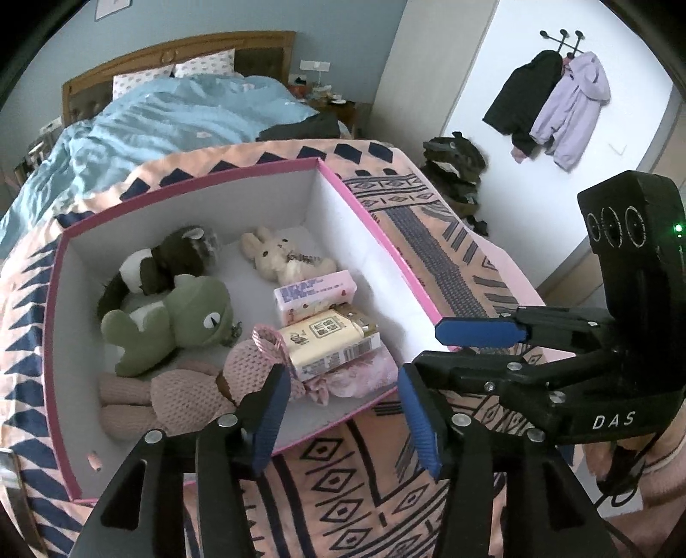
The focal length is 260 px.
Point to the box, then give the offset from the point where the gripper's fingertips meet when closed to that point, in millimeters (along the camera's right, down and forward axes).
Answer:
(365, 223), offset (19, -105, 99)

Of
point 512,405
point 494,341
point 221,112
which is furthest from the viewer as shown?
point 221,112

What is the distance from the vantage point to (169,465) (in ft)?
0.18

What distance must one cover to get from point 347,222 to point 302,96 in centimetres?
198.8

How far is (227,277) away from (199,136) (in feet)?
2.56

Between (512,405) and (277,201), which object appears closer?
(512,405)

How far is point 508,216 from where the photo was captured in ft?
4.21

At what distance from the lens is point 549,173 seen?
953 mm

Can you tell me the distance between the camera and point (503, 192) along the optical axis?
1.26m

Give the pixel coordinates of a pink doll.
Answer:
(193,394)

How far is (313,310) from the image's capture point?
9.08 inches

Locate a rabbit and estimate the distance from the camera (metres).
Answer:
(274, 253), 0.262 metres

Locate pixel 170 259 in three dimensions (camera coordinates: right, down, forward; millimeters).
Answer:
(-166, -41, 210)

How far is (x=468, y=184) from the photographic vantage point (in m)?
1.35

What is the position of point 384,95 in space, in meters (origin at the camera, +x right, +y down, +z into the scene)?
(0.343, -1.764, 1.728)

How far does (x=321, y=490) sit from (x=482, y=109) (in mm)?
1860

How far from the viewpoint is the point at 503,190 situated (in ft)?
4.12

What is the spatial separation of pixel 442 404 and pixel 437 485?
0.20 m

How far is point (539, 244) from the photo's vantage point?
3.800ft

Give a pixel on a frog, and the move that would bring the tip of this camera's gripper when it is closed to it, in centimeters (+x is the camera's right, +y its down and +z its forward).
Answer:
[188, 313], offset (-12.7, -2.6, 5.8)

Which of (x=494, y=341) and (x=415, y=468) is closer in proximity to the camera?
(x=494, y=341)
